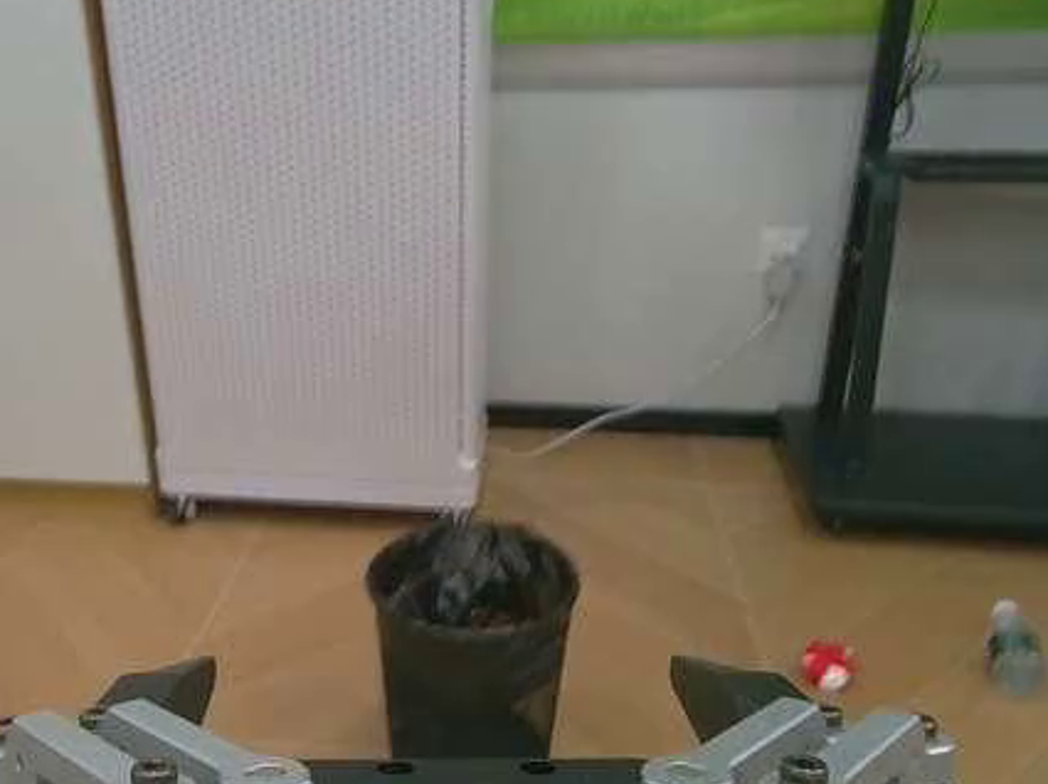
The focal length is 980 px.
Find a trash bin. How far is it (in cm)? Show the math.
Location: (472, 597)
Edge pixels: (380, 639), (565, 639)
Size in the image = 565 - 380 = 185 px
Physical size ≈ 20.1 cm
Depth = focal length · physical size / size in the image = 980 · 20.1 / 185 = 106.5 cm
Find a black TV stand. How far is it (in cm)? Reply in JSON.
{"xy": [876, 469], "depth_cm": 171.7}
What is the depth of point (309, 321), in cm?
157.2
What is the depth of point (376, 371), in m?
1.588
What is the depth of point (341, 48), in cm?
138.7
